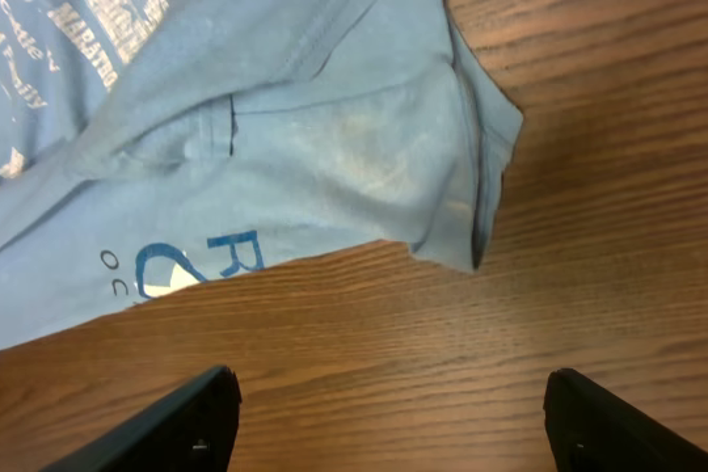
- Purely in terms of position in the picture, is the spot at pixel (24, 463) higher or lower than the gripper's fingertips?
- The spot at pixel (24, 463) is lower in the picture.
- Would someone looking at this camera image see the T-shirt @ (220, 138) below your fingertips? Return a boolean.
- False.
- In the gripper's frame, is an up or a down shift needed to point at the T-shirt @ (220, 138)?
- Shift up.
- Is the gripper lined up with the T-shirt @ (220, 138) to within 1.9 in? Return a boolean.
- false
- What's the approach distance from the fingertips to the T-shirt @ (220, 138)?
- 0.156 m from the fingertips.
